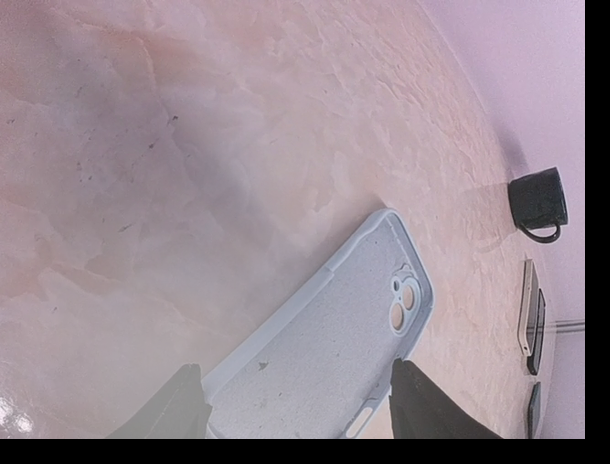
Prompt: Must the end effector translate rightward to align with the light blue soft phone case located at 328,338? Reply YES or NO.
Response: YES

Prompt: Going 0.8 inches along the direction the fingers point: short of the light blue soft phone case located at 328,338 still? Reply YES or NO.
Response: YES

